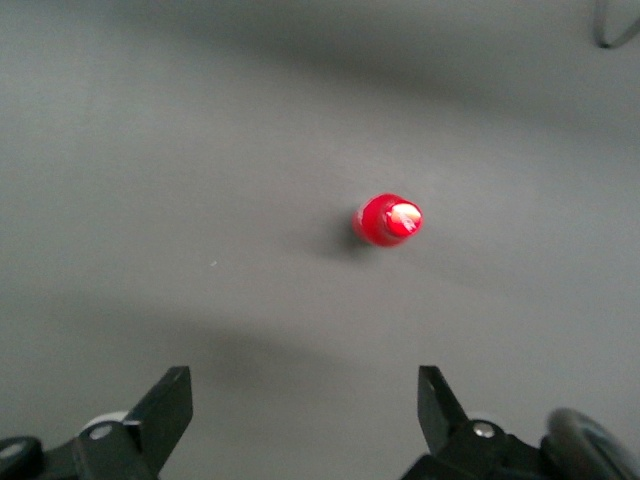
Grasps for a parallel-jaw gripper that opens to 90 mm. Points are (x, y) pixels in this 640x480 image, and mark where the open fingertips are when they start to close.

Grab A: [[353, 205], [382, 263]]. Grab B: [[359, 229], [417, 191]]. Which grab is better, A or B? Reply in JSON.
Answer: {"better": "B", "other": "slips"}

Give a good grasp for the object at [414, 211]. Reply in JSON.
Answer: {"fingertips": [[382, 190], [395, 251]]}

